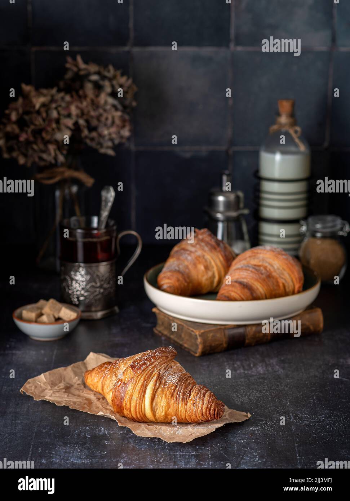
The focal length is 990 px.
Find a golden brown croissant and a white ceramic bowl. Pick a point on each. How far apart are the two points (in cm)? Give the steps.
Golden brown croissant: pixel (154, 389), depth ≈ 106.0 cm
White ceramic bowl: pixel (231, 308), depth ≈ 125.1 cm
Difference in the image plane ≈ 12.0 cm
Depth difference = 125.1 - 106.0 = 19.1 cm
Distance = √(difference in the image plane² + depth difference²) = √(12.0² + 19.1²) = 22.6 cm
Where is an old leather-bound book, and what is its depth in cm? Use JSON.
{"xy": [231, 333], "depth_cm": 125.7}
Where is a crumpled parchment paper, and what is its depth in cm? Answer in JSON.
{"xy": [98, 406], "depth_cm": 110.5}
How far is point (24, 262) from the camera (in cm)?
164.5
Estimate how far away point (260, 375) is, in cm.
119.8
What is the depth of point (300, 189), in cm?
159.5
